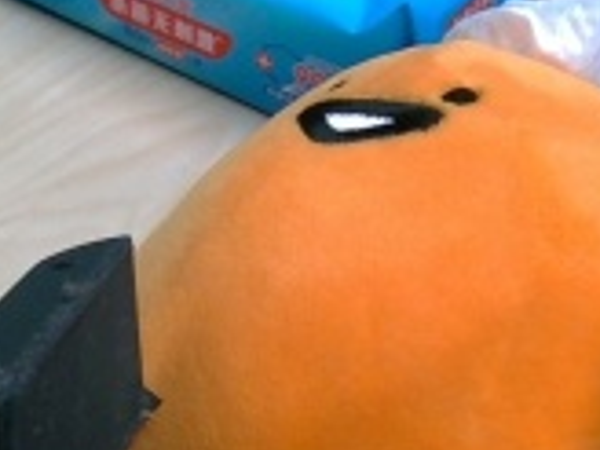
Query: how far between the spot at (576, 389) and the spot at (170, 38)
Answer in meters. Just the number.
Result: 0.241
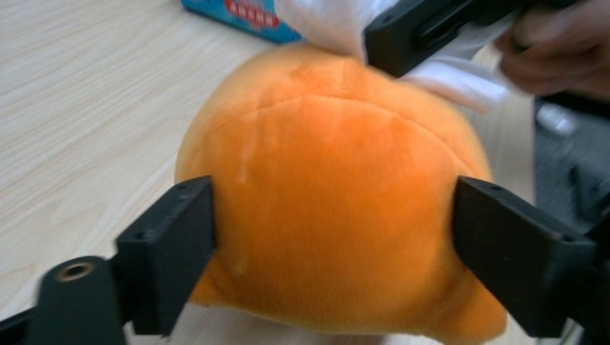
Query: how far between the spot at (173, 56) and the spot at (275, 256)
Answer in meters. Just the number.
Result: 0.249
